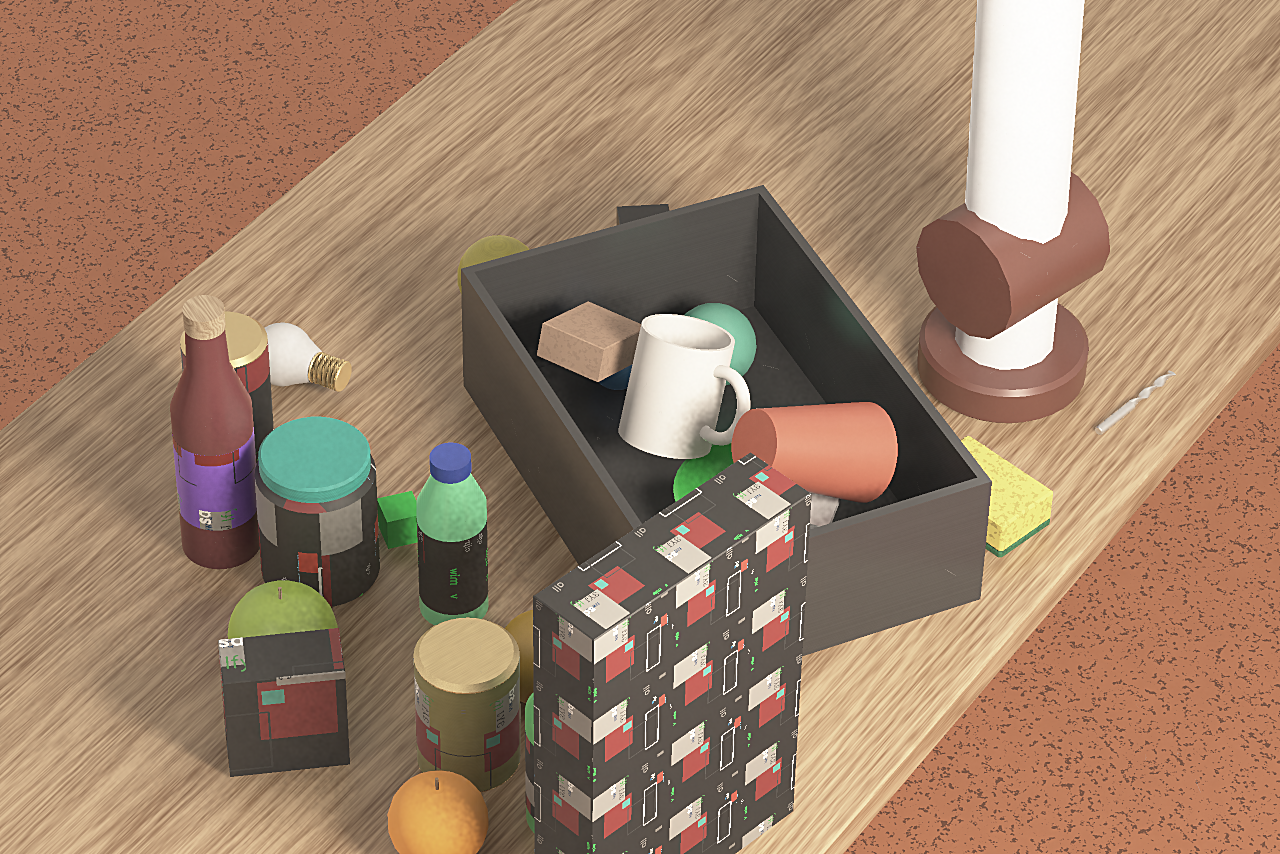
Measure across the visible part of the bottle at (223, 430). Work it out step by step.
Actual size ≈ 6.0 cm
Endpoints: (172, 435), (253, 428)
Apparent size = √((253 - 172)² + (435 - 428)²) = 81 px
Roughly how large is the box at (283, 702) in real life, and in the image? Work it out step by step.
Actual size ≈ 8.6 cm
Endpoints: (223, 708), (346, 696)
Apparent size = √((346 - 223)² + (708 - 696)²) = 124 px
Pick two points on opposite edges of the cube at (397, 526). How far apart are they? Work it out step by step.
Actual size ≈ 3.9 cm
Endpoints: (395, 494), (399, 546)
Apparent size = √((399 - 395)² + (546 - 494)²) = 52 px
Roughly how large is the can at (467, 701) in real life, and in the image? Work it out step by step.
Actual size ≈ 11.4 cm
Endpoints: (466, 618), (468, 779)
Apparent size = √((468 - 466)² + (779 - 618)²) = 161 px
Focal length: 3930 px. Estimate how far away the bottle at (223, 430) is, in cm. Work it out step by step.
Depth = focal length · actual size / apparent size = 3930 · 6.0 / 81 = 291.1 cm
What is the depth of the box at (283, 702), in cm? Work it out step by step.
Depth = focal length · actual size / apparent size = 3930 · 8.6 / 124 = 272.6 cm
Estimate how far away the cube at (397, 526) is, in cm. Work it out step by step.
Depth = focal length · actual size / apparent size = 3930 · 3.9 / 52 = 294.8 cm
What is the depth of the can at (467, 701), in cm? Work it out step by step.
Depth = focal length · actual size / apparent size = 3930 · 11.4 / 161 = 278.3 cm
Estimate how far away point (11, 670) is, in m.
2.87
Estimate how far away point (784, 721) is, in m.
2.71
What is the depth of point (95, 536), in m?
2.98
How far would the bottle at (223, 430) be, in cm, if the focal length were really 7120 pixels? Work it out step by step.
Depth = focal length · actual size / apparent size = 7120 · 6.0 / 81 = 527.4 cm
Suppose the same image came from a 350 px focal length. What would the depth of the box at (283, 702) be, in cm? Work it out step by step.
Depth = focal length · actual size / apparent size = 350 · 8.6 / 124 = 24.3 cm
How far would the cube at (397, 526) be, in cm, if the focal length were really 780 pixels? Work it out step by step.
Depth = focal length · actual size / apparent size = 780 · 3.9 / 52 = 58.5 cm
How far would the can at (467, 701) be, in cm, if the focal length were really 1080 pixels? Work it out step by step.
Depth = focal length · actual size / apparent size = 1080 · 11.4 / 161 = 76.5 cm
